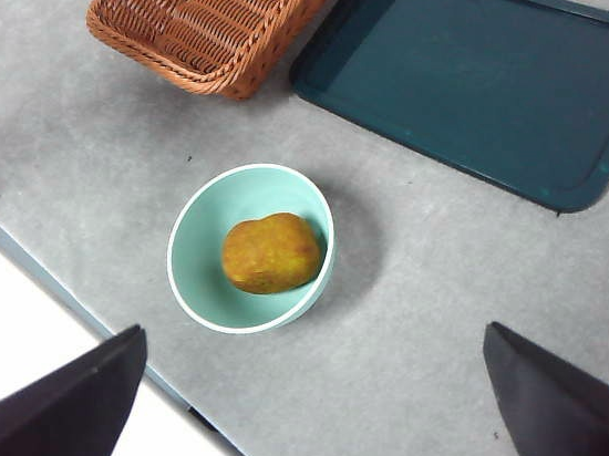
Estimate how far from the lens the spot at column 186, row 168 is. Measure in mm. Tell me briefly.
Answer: About 446 millimeters.
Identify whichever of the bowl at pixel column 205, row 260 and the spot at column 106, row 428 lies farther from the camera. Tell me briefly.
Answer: The bowl at pixel column 205, row 260.
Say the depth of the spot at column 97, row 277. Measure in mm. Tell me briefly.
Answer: Approximately 432 millimeters.
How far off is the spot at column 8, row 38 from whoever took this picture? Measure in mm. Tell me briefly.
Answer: 592 millimeters, roughly.
